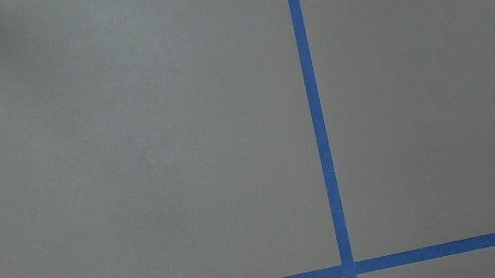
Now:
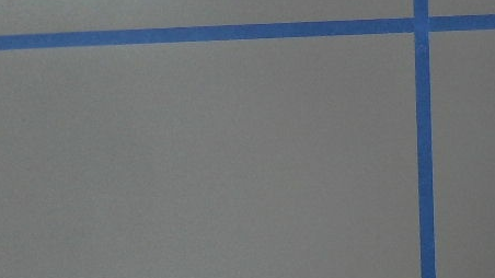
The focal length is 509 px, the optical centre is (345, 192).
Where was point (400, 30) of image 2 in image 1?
[332, 276]
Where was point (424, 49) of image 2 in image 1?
out of view
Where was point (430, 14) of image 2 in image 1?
[355, 260]
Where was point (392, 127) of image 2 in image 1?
out of view
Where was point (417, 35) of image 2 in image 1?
out of view
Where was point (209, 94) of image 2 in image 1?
out of view
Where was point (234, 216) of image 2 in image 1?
out of view
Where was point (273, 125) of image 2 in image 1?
out of view
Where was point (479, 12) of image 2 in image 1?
[395, 251]
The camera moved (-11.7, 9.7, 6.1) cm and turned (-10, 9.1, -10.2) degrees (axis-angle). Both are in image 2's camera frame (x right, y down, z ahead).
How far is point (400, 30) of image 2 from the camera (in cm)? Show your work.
In image 1: (332, 276)
Lens distortion: small
Without the rotation = (332, 276) rotated by (10, -9.1, 10.2) degrees = (244, 177)
Shift in x = 244 - 400 = -156 px
Pixels from centre = 244 - 345 = -101 px
Depth = (focal length × move right - pixels from centre × move ahead) / shift = (509 × (-11.7) - (-101) × 6.1) / (-156) = (-5955.3 - (-616.1)) / (-156) = -5339.2 / (-156) = 34.2 cm
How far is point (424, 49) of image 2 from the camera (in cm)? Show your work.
In image 1: out of view, so can't triangulate
Depth ≈ 34.3 cm
